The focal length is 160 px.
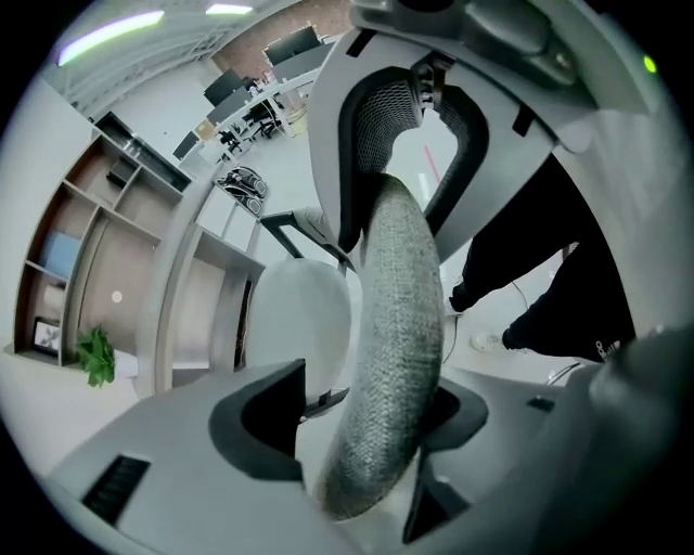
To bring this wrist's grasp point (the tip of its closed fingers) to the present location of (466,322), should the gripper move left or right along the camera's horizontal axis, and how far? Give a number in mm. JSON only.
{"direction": "right", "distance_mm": 581}

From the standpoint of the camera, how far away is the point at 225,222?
1.885 ft

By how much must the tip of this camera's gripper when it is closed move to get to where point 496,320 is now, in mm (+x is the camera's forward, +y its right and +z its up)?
(531, 736, -158)

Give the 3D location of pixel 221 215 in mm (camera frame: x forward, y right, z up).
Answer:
(558, -523, 263)

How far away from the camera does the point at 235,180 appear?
3.810ft

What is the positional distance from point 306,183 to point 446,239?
1586 millimetres

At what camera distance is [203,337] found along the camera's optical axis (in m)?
0.737

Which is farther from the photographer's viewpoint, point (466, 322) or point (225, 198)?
point (466, 322)

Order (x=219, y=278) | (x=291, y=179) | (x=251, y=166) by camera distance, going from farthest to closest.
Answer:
(x=251, y=166), (x=291, y=179), (x=219, y=278)

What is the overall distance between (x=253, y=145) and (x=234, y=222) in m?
3.096

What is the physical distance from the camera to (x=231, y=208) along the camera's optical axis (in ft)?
1.973

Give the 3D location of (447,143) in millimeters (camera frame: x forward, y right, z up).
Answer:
(1069, 882, 1194)

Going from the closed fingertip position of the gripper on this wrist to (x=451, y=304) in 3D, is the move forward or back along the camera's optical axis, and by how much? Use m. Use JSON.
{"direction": "forward", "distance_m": 0.578}

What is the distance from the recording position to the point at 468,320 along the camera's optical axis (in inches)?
27.13

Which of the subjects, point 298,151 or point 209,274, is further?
point 298,151

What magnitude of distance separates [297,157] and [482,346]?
7.528 feet

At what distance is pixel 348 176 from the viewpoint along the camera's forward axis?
79mm

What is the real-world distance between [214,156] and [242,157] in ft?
3.111

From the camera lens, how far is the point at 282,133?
2007mm

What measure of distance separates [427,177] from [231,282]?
4.835 feet

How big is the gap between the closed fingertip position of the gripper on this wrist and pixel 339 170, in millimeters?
116

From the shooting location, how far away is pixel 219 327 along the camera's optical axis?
2.445 ft

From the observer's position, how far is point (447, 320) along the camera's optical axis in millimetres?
724

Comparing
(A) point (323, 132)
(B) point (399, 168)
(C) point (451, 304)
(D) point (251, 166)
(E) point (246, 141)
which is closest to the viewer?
(A) point (323, 132)

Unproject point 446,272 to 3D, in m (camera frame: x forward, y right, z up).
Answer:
(0.800, 0.529, 0.030)

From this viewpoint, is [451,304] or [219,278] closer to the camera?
[451,304]

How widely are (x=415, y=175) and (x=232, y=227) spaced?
1225mm
